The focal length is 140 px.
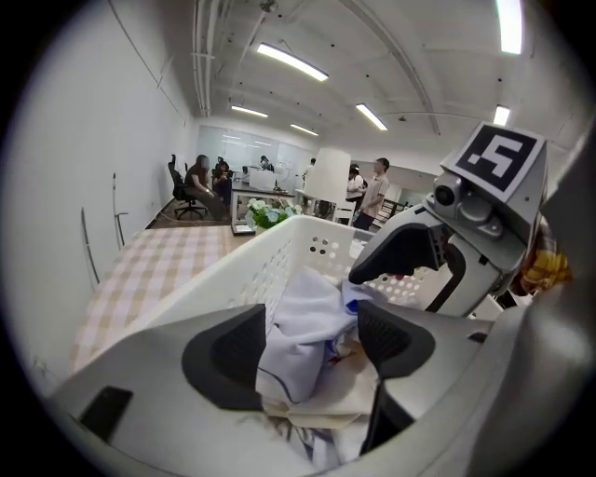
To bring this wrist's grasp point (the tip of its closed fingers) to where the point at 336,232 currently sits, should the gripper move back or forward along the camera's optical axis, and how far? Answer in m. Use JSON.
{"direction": "forward", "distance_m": 0.080}

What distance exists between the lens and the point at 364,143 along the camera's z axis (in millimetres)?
4503

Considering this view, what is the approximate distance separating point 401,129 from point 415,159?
1.172 meters

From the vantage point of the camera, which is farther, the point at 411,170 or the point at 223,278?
the point at 411,170

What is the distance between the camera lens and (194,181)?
1.886 meters

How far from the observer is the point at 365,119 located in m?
4.111

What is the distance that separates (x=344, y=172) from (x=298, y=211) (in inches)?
7.99

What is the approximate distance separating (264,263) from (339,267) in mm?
112

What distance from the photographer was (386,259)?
0.476ft

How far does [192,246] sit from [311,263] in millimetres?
425

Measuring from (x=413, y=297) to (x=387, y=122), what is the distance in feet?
17.883

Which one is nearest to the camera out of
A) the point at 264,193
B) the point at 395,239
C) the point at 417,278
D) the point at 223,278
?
the point at 223,278

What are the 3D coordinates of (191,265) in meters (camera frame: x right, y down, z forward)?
(-0.320, 0.087, 0.307)

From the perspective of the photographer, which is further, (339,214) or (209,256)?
(339,214)

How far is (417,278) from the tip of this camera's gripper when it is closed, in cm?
17.3

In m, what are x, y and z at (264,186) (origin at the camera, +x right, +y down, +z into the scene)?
(-0.610, -0.629, 1.760)

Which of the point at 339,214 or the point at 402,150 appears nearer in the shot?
the point at 339,214

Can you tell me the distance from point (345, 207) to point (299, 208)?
4.834 ft

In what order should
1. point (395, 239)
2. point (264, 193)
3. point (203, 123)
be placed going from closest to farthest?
1. point (395, 239)
2. point (264, 193)
3. point (203, 123)

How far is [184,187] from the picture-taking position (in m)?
1.892

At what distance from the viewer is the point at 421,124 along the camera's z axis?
106.58 inches

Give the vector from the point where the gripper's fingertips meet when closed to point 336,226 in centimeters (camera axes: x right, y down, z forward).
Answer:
(2.8, -6.3, 7.8)

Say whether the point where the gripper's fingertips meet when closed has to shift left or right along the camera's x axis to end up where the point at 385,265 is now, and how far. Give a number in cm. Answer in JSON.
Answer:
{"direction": "right", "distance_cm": 8.0}

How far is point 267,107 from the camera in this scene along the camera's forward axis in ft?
13.665

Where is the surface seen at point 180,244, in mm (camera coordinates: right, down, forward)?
(-431, 35, 367)

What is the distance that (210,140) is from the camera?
3868 mm

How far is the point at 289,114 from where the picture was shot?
4608mm
